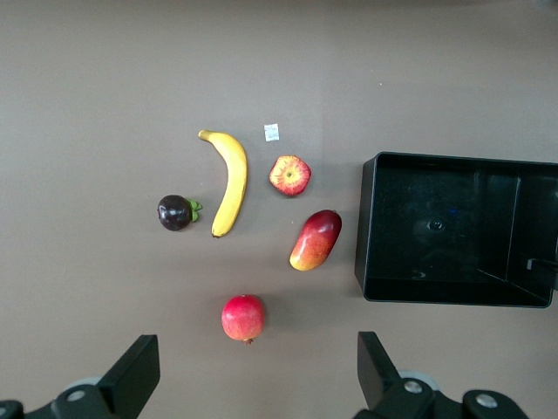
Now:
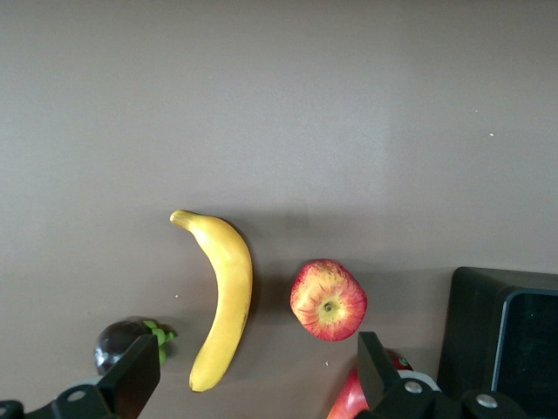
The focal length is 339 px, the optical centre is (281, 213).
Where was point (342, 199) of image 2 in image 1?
[297, 122]
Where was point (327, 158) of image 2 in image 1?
[288, 99]
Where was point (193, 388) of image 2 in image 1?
[214, 233]
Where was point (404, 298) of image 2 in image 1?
[336, 181]
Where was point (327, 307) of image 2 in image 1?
[289, 174]
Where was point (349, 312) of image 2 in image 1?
[300, 176]
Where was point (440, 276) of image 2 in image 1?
[355, 167]
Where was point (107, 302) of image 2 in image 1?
[160, 188]
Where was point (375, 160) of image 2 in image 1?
[315, 99]
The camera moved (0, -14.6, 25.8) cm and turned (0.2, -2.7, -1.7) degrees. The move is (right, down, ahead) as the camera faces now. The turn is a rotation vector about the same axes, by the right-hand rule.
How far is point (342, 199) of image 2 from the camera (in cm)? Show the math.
Match in image 1: (297, 122)
Lens distortion: small
With the camera's turn undone = (297, 122) rotated by (-0.2, 2.7, 1.7) degrees = (316, 124)
Shift in y = 124 - 199 = -75 px
Pixels from centre = 124 - 213 = -89 px
Depth = (focal length * move down - pixels from centre * move ahead) / shift = (339 * (-14.6) - (-89) * 25.8) / (-75) = (-4949.4 - (-2296.2)) / (-75) = -2653.2 / (-75) = 35.4 cm
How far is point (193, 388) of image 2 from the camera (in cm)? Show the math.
Match in image 1: (214, 233)
Lens distortion: small
With the camera's turn undone = (214, 233) rotated by (-0.2, 2.7, 1.7) degrees = (230, 232)
Shift in y = 232 - 388 = -156 px
Pixels from centre = 232 - 213 = 19 px
Depth = (focal length * move down - pixels from centre * move ahead) / shift = (339 * (-14.6) - 19 * 25.8) / (-156) = (-4949.4 - 490.2) / (-156) = -5439.6 / (-156) = 34.9 cm
